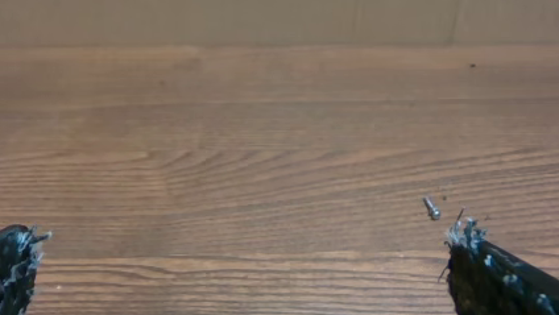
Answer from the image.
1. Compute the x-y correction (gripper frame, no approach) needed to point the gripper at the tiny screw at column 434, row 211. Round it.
15 cm to the right / 15 cm down
